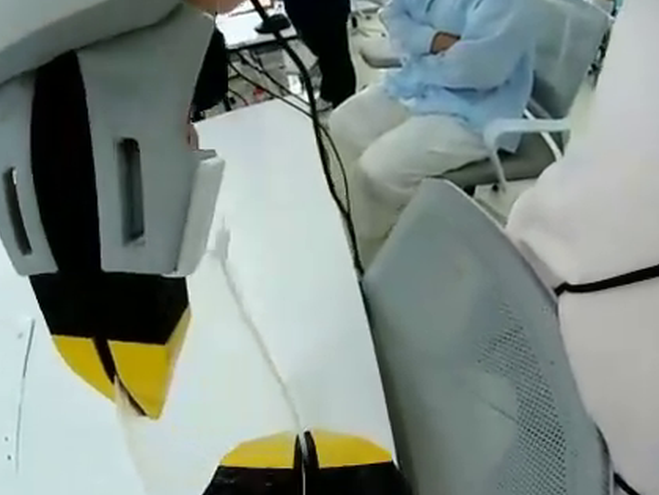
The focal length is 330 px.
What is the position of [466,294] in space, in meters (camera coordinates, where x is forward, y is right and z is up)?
(0.257, 0.113, -0.037)

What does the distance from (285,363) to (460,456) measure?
20.7 centimetres

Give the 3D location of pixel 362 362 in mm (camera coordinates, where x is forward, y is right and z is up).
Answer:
(336, 36, -120)

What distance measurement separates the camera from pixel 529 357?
0.656ft

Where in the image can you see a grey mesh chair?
(496, 385)

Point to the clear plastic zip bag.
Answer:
(260,354)

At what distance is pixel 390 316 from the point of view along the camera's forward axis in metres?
0.341

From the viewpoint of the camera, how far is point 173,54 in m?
0.051

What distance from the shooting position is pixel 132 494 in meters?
0.254

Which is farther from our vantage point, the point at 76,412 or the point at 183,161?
the point at 76,412

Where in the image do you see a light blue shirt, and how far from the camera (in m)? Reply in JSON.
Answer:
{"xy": [456, 24], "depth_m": 0.633}

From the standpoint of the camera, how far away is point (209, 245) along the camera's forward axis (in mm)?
456

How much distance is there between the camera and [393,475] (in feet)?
0.223

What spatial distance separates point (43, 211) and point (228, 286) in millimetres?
355

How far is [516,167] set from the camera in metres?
0.826

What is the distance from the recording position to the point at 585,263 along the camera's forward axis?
0.573 feet

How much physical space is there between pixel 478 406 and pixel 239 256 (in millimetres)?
342

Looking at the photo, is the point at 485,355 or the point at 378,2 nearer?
the point at 485,355

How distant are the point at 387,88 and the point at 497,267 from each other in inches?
34.10
